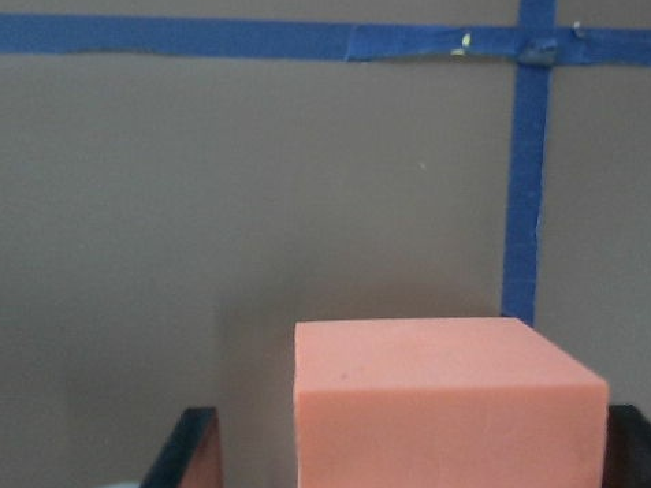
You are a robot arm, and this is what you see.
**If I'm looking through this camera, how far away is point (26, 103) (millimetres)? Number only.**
172

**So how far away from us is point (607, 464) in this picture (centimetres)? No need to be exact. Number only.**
13

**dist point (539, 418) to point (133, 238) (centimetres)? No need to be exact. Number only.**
11

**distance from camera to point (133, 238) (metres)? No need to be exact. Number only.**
0.18

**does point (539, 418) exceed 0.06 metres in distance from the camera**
Yes.

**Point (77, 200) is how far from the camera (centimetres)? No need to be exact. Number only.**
17

